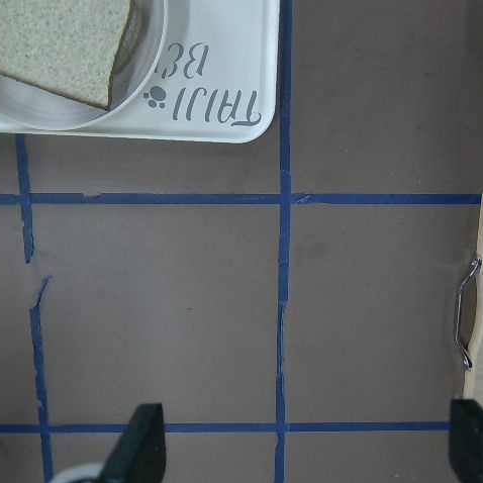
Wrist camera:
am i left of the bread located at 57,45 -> no
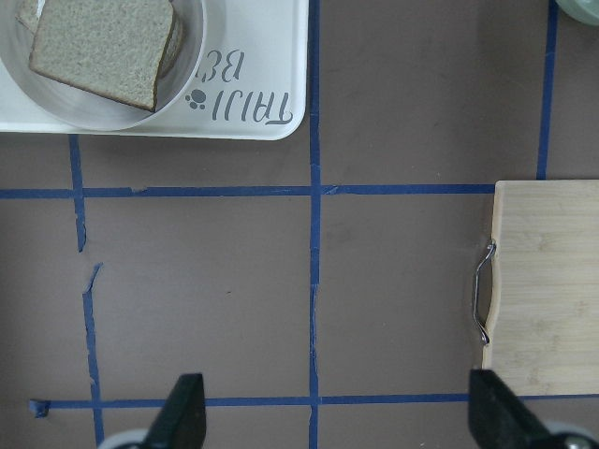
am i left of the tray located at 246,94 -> no
